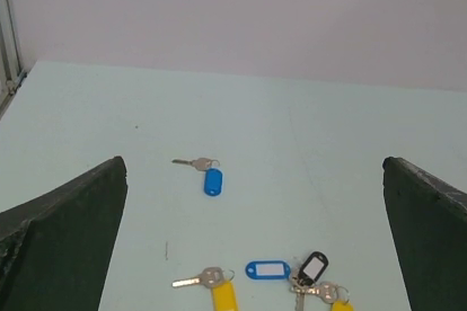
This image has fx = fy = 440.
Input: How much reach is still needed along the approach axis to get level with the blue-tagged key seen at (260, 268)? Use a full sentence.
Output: Measured along the approach axis, the fingertips are short of the blue-tagged key seen at (260, 268) by 9.4 cm.
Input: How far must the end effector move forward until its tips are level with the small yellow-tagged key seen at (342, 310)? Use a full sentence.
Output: The axial distance from the jaws to the small yellow-tagged key seen at (342, 310) is 4.9 cm.
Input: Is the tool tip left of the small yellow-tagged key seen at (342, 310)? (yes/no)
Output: Yes.
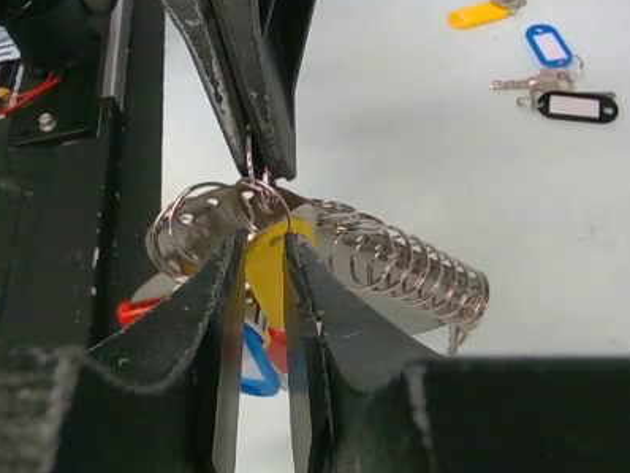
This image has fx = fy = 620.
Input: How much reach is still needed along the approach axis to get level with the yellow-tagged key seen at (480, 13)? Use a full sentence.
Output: Measured along the approach axis, the fingertips are short of the yellow-tagged key seen at (480, 13) by 31.6 cm.
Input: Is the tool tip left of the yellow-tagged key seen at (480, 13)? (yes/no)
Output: Yes.
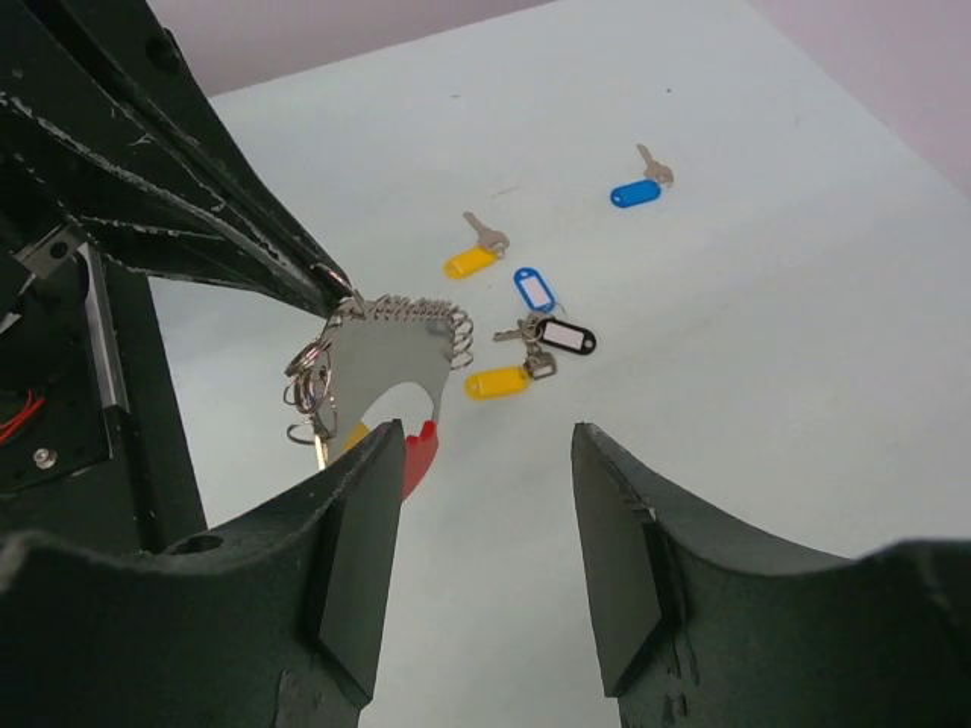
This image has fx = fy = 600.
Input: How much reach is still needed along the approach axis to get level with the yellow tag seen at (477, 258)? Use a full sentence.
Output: Measured along the approach axis, the fingertips are short of the yellow tag seen at (477, 258) by 30.4 cm.
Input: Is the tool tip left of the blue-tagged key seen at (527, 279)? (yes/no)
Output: Yes.
